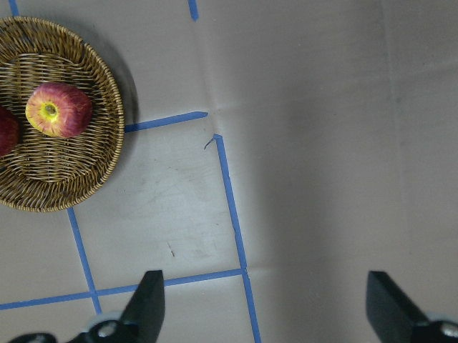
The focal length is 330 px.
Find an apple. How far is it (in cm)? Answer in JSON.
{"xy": [58, 107], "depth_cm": 40.7}
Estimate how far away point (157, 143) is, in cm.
46.4
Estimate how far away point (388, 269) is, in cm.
47.9
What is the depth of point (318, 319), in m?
0.50
